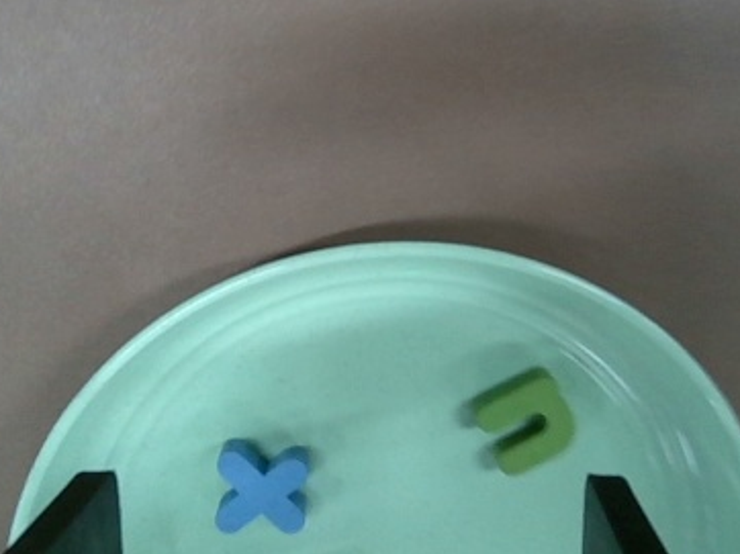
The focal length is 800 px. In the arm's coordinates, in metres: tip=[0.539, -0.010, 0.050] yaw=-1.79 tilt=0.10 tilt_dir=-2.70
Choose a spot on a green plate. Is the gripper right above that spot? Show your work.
Green plate: at (354, 334)
Going straight down, the gripper lands at: (351, 412)
Error right in the image ≈ 0.001 m
Error up in the image ≈ 0.023 m
Image right, in the arm's axes = (cos(yaw), sin(yaw)) = (cos(-1.79), sin(-1.79)) = (-0.217, -0.976)
Image up, in the arm's axes = (-sin(yaw), cos(yaw)) = (0.976, -0.217)
Move = error right * image right + error up * image up = 0.001 * (-0.217, -0.976) + 0.023 * (0.976, -0.217) = (0.022, -0.006) m
Target = tip + move = (0.539, -0.010) + (0.022, -0.006) = (0.561, -0.016) m
Distance to move = sqrt(0.022^2 + (-0.006)^2) = 0.023 m
Lined up (within 0.02 m)? 0.023 >= 0.02, so no
